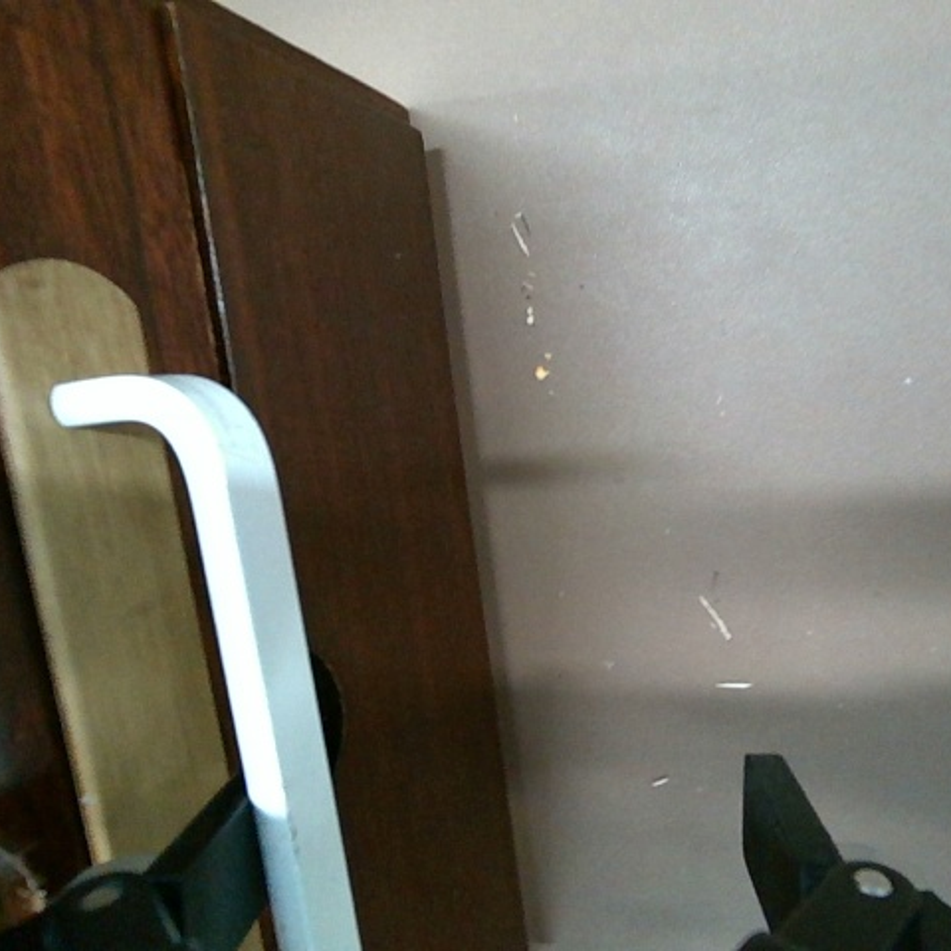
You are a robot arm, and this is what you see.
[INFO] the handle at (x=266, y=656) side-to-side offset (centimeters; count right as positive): -4
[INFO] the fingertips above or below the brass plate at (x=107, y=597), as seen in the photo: below
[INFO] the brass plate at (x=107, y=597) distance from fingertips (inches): 3
